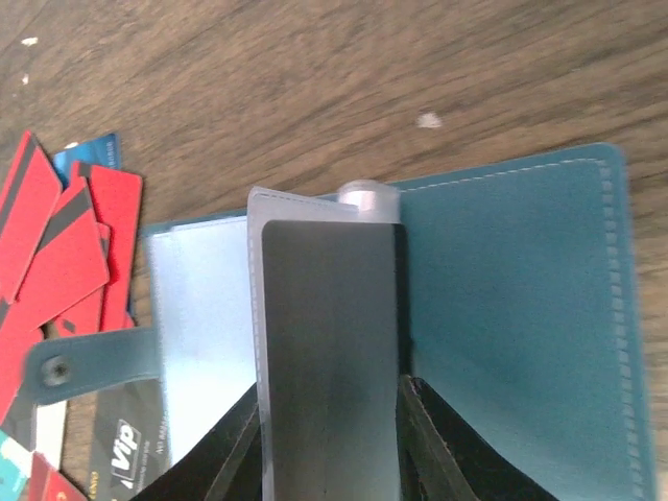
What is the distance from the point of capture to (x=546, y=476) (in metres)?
0.105

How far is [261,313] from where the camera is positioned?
0.070 m

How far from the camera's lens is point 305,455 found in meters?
0.079

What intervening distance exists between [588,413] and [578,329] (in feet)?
0.069

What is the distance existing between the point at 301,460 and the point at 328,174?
86mm

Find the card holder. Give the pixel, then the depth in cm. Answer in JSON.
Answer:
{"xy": [511, 313], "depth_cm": 10.7}

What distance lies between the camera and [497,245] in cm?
10.9

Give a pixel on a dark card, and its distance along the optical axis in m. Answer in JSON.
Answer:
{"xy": [329, 355], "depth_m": 0.085}

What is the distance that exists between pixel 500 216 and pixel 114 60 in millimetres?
183

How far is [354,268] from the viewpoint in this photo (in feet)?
0.313

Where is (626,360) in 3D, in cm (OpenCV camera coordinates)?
(6.8, 2.5, 9.6)

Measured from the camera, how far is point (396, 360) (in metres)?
0.112

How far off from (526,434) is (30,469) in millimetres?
272

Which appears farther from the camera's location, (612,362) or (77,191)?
(77,191)

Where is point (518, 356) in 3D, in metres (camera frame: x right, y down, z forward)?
(0.047, 0.027, 0.107)

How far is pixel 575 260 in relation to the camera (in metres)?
0.100

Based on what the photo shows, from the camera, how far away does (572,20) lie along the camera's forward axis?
0.098m

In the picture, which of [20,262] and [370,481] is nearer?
[370,481]

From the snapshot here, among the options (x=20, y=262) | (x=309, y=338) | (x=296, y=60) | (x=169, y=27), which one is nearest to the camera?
(x=309, y=338)
